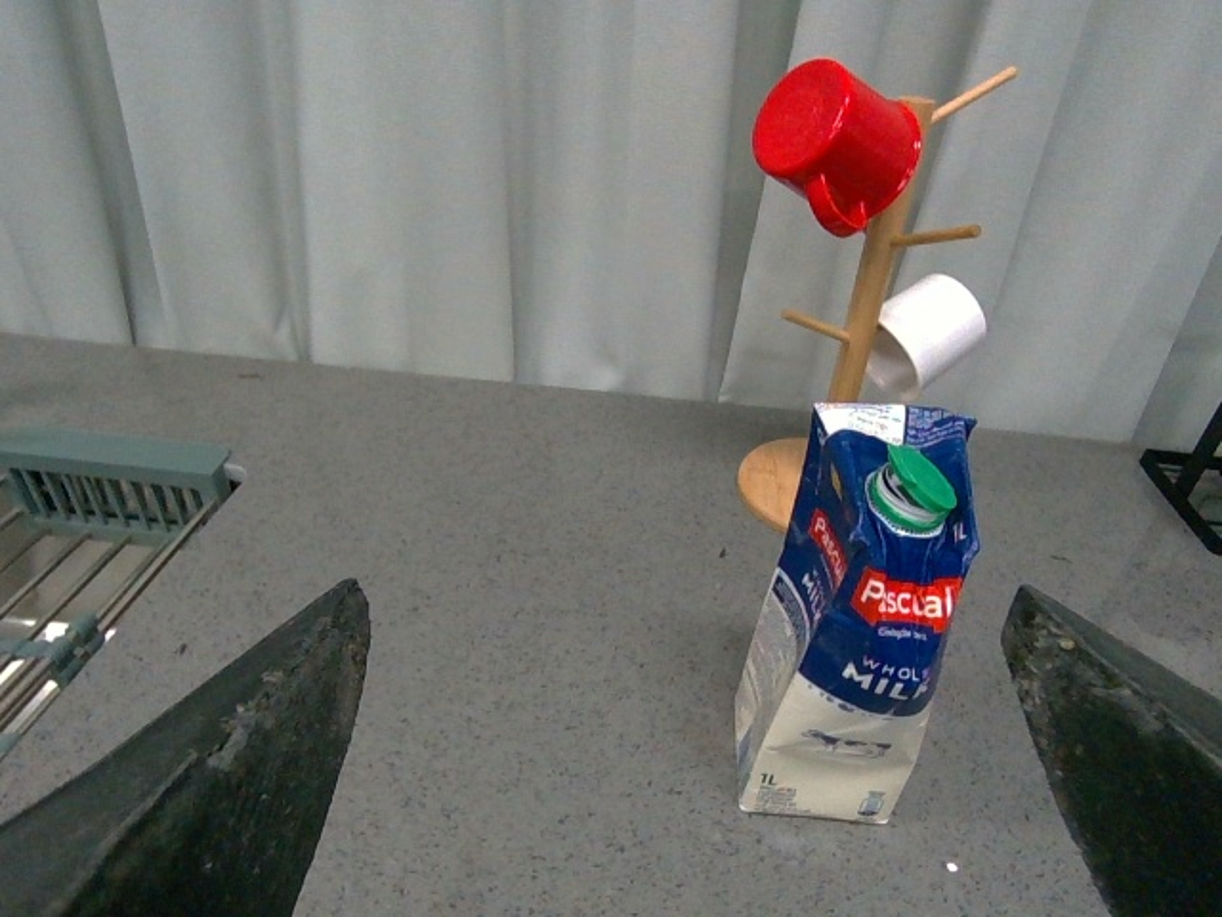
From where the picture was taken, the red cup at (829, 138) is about 39 cm away.
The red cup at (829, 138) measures 9 cm across.
